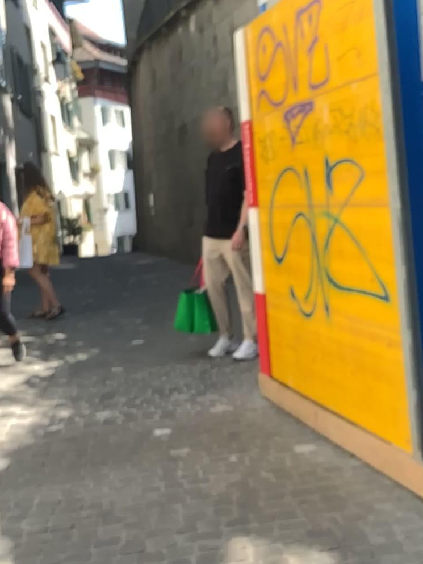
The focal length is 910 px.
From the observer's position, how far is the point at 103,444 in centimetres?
472

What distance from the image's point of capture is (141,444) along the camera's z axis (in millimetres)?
4638

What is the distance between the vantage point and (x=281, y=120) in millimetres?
4645

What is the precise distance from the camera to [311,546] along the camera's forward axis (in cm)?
317

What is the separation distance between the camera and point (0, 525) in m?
3.72

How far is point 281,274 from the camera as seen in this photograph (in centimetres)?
491

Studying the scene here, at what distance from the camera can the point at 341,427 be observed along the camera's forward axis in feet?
14.1

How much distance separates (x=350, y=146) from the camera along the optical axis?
3878 mm

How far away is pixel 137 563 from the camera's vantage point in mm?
3185
